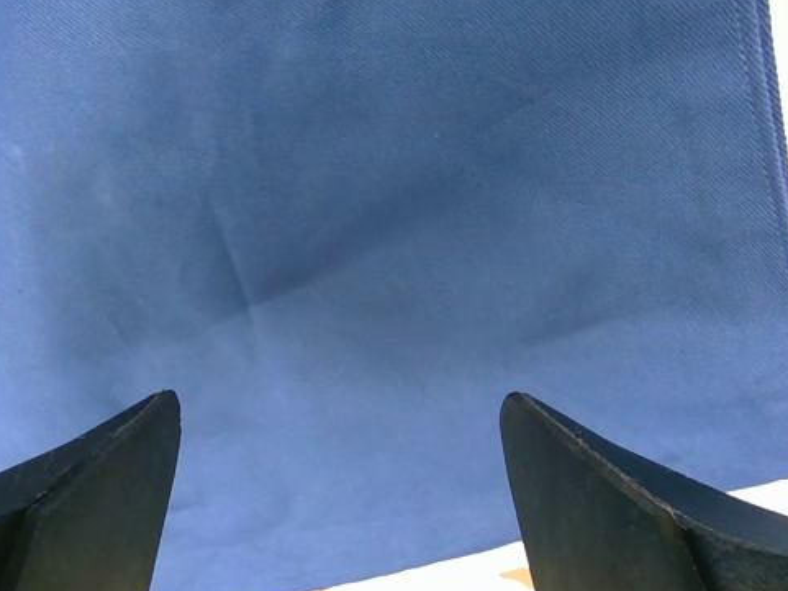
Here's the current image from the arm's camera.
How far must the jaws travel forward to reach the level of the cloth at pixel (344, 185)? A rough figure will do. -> 3 centimetres
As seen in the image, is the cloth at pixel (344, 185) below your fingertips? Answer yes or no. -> no
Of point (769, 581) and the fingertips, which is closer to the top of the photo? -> the fingertips
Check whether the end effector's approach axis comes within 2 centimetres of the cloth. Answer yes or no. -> no
